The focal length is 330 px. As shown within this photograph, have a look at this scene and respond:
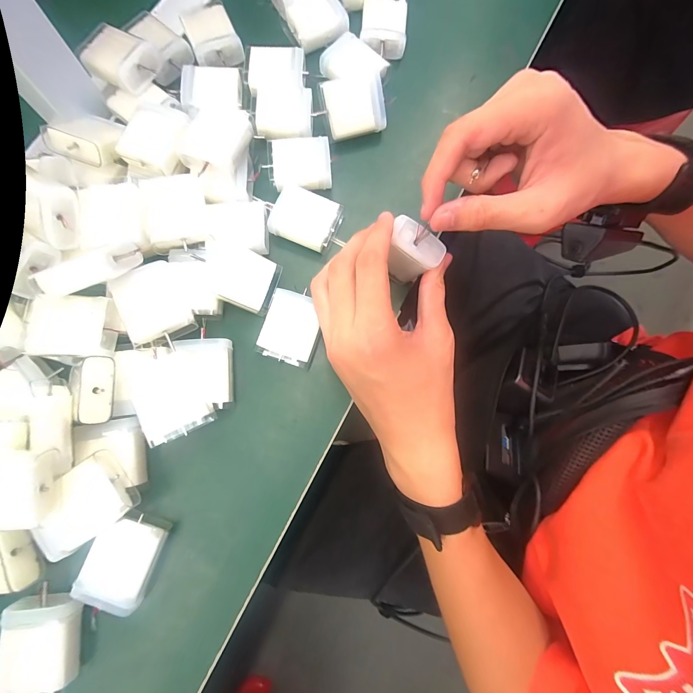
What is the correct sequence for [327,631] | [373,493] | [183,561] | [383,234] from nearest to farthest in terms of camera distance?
[383,234], [183,561], [373,493], [327,631]

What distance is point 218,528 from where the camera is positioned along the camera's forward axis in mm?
233

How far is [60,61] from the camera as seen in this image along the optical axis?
0.834 ft

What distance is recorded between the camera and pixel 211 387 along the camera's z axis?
0.234 m

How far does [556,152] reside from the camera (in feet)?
0.617

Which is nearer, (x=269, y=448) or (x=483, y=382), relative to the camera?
(x=269, y=448)

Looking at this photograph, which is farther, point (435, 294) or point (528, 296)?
point (528, 296)

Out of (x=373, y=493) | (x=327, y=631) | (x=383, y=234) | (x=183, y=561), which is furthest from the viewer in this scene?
(x=327, y=631)

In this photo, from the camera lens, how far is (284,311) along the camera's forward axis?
0.810 feet

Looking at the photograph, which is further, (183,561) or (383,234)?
(183,561)

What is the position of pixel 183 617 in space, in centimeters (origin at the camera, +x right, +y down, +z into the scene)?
(-10.9, 18.1, 22.4)

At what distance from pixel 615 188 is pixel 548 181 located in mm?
57

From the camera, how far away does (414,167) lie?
0.299 metres

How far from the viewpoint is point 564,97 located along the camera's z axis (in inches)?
6.74

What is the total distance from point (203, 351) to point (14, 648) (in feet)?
0.664

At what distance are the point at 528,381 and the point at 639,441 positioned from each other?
0.097 m

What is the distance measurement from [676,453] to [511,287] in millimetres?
260

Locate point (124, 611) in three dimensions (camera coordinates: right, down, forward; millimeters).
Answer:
(-138, 164, 207)

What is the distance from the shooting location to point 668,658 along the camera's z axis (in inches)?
7.62

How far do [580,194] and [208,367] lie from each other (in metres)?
0.262

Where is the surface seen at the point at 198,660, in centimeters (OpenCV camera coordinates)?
(-9.7, 20.6, 21.9)

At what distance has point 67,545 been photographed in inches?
7.86

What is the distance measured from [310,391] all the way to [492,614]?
0.205 meters
